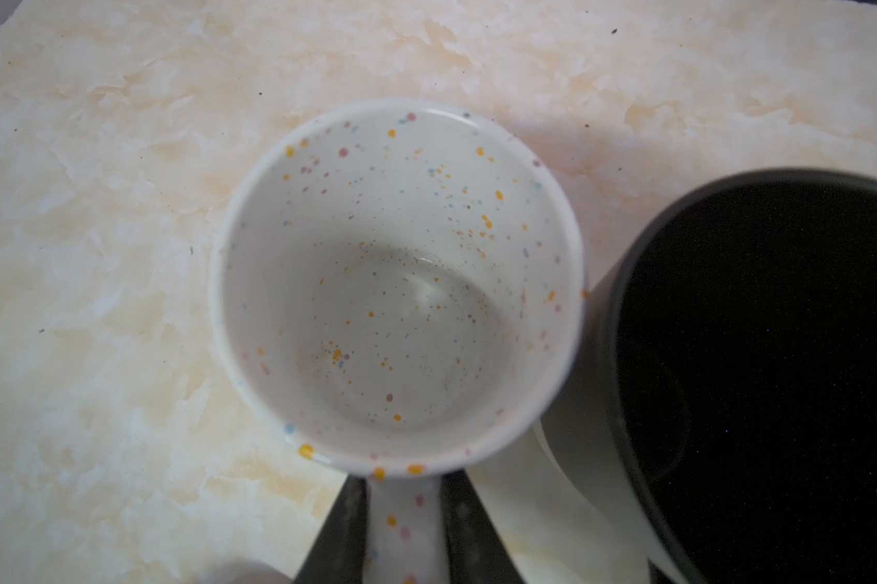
End effector frame, image vertical: up or down toward the mug at (804, 264)? Return JSON.
=> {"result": "up"}
Is the mug at (804, 264) to the gripper's left or to its right? Return JSON.
=> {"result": "right"}
Ignoring left-right and up-down, how far ahead of the fingers along the approach axis is the mug at (804, 264) (m)? Return JSON.
=> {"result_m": 0.018}
